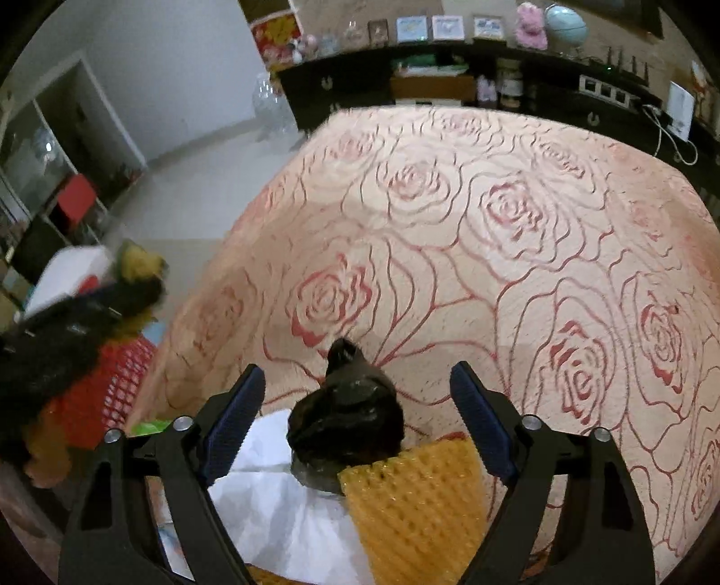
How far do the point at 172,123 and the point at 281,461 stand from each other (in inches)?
119.38

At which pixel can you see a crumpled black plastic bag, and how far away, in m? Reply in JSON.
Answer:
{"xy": [347, 419], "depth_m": 0.095}

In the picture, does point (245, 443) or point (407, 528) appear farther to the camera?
point (245, 443)

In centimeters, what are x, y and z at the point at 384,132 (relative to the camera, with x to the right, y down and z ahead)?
(3.5, -21.2, 31.6)

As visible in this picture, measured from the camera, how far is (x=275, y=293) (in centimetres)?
20.3

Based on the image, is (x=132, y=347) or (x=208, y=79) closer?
(x=132, y=347)

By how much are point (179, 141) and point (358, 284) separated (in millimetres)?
3004

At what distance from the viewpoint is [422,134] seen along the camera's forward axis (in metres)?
0.297

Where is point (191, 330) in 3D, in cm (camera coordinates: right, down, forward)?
(-14.1, 2.9, 20.4)

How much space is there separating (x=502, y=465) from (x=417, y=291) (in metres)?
0.125

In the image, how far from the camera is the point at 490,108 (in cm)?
96.9

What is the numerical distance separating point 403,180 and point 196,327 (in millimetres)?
227

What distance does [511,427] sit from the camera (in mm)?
69

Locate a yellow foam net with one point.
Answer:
(414, 504)

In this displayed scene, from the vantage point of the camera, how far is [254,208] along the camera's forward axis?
281 millimetres

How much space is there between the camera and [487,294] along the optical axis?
16.2cm

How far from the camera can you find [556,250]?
166 mm

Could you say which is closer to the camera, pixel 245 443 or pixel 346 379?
pixel 346 379

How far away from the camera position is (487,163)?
0.781 feet
